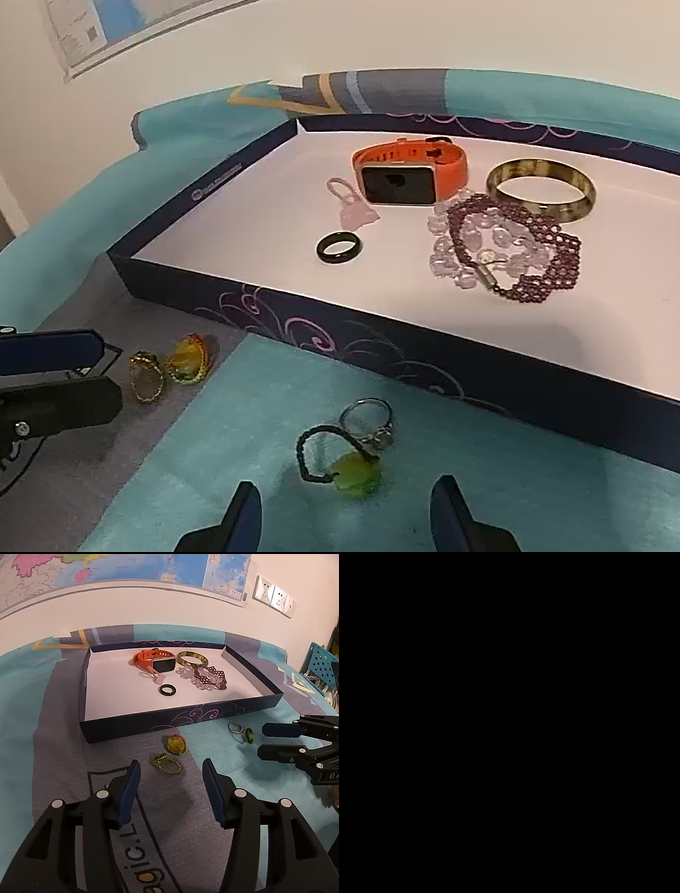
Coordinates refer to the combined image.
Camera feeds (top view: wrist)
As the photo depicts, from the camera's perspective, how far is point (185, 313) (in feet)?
0.73

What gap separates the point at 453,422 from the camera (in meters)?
0.14

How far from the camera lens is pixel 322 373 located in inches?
6.74

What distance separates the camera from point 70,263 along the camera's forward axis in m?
0.32

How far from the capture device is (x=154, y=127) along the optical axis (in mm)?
551

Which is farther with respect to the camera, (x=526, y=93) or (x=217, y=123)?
(x=217, y=123)

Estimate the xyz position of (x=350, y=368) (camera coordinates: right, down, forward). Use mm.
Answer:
(4, 34, 170)

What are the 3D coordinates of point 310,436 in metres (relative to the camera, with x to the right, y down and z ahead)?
(-0.010, 0.054, 0.149)

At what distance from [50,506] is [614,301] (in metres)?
0.25

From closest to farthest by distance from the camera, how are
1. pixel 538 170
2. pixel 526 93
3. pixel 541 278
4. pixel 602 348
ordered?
pixel 602 348 < pixel 541 278 < pixel 538 170 < pixel 526 93

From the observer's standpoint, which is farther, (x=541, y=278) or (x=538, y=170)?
(x=538, y=170)

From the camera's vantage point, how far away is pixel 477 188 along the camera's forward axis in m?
0.25

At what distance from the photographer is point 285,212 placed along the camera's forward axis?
27.9 centimetres

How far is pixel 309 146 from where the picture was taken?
35.0 centimetres

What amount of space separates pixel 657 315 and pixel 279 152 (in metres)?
0.27

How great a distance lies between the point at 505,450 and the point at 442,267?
95 millimetres

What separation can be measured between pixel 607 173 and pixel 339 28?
0.27 m

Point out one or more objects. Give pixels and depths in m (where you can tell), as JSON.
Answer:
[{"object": "clear bead bracelet", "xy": [454, 262]}, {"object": "small pink charm", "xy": [353, 206], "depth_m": 0.264}, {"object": "silver ring", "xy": [369, 421]}]
